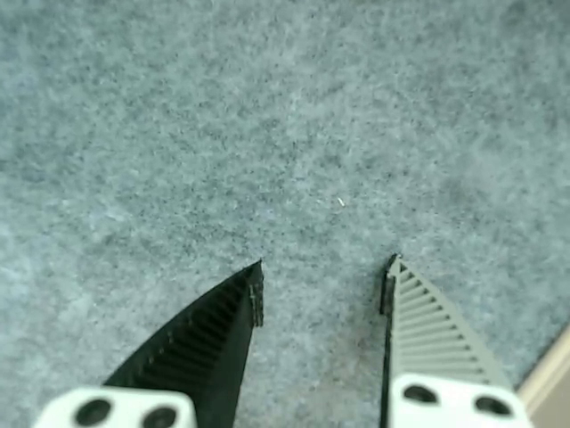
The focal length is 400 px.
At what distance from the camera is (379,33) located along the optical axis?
11.5cm

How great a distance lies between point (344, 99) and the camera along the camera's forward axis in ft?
0.387

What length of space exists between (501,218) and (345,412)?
0.081 meters

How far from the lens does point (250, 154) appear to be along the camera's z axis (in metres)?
0.120

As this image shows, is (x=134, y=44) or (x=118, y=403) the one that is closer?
(x=118, y=403)

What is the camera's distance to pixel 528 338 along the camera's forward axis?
133 millimetres

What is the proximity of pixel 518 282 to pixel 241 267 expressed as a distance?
0.089 meters

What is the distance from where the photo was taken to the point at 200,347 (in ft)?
0.299

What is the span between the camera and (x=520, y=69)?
118 millimetres

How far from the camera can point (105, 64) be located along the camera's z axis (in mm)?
115

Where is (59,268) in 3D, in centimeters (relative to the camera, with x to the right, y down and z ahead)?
(-6.9, 1.6, 12.5)

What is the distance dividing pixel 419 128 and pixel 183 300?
90mm

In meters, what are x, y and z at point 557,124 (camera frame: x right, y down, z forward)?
(0.082, -0.027, 0.121)

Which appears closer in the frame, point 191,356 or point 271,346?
point 191,356

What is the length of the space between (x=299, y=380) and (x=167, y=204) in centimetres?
7.1

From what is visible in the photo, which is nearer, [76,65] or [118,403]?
[118,403]

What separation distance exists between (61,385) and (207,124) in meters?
0.097

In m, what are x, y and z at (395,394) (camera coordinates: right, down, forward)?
(0.021, 0.033, 0.075)

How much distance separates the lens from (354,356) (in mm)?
132

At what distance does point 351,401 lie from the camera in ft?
0.443

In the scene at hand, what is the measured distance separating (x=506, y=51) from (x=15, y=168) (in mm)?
148
